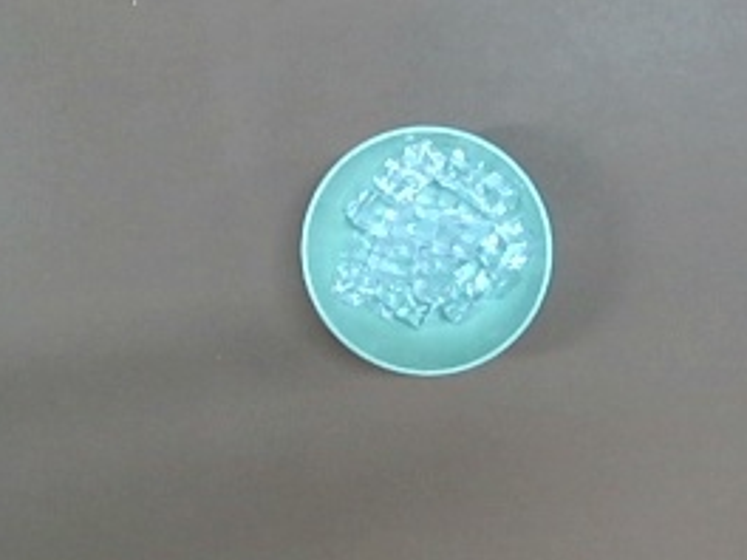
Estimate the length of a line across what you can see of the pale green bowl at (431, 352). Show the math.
Real size ≈ 13.5 cm
Edges: (301, 251), (550, 251)
Size in pixels = 550 - 301 = 249 px
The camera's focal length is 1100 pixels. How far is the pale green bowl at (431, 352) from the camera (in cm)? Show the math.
Depth = focal length * real size / size in pixels = 1100 * 13.5 / 249 = 59.6 cm
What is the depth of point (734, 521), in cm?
65.5
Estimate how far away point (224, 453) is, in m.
0.65
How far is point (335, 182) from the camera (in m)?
0.59
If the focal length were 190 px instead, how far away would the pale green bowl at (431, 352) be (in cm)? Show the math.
Depth = focal length * real size / size in pixels = 190 * 13.5 / 249 = 10.3 cm
